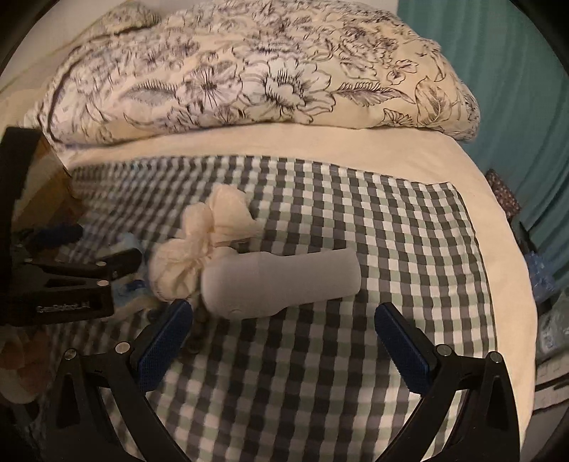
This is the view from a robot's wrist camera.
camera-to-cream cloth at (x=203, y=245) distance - 5.2 inches
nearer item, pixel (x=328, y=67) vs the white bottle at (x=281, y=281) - the white bottle at (x=281, y=281)
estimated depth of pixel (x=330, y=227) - 7.2 inches
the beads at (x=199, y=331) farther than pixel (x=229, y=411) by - 1.4 inches
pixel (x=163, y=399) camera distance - 4.2 inches
